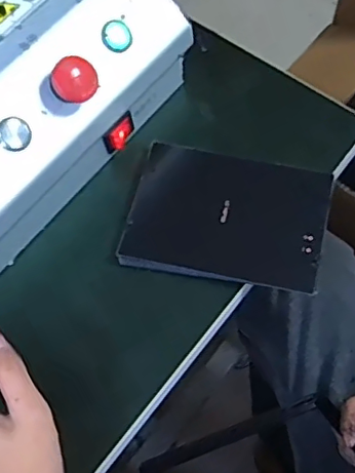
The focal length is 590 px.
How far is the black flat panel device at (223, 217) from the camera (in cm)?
45.1
